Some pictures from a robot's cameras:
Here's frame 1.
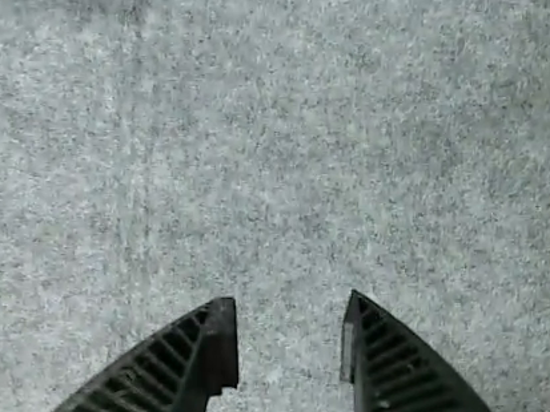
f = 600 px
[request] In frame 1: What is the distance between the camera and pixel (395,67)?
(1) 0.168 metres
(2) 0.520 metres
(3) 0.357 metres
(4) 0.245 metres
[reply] (4)
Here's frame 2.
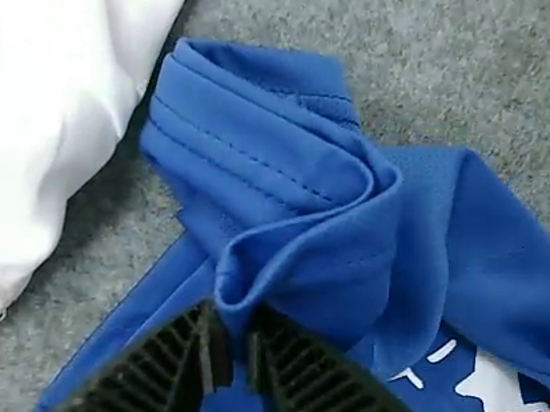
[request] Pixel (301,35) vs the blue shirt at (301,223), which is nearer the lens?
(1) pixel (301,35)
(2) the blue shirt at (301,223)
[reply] (2)
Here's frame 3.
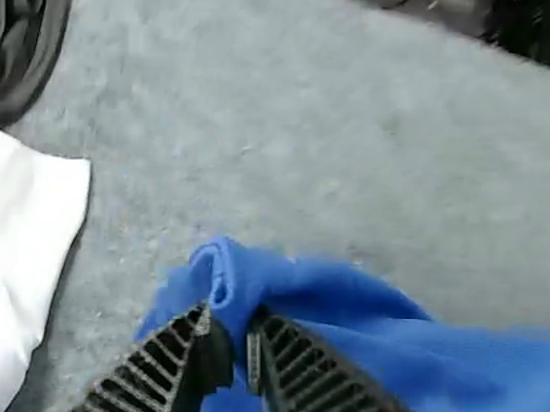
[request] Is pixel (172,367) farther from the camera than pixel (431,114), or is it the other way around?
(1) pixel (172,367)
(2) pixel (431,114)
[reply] (2)
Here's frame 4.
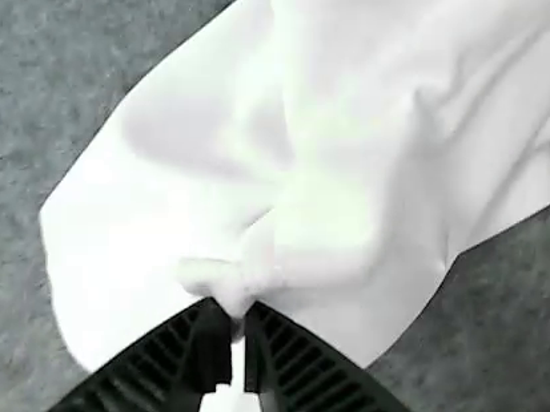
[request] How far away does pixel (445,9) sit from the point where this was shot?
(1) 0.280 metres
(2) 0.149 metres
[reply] (2)
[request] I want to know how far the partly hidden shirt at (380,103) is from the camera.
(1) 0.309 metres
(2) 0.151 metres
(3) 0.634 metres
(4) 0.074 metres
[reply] (2)
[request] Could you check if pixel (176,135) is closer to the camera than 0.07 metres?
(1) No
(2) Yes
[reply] (1)
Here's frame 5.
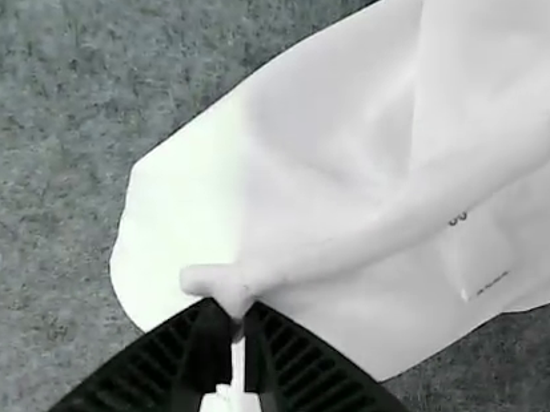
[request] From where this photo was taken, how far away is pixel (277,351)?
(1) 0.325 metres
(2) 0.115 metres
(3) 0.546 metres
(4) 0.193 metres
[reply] (2)
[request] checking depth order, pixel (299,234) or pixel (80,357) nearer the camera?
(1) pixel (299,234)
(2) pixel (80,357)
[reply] (1)
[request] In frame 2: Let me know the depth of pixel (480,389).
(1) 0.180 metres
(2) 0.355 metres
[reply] (1)
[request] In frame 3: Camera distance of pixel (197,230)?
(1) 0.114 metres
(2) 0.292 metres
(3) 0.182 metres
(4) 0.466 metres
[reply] (2)
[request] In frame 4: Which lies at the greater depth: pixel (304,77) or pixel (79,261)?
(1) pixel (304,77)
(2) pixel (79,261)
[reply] (2)
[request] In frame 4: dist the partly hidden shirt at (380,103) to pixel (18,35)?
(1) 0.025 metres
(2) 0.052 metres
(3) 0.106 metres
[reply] (3)
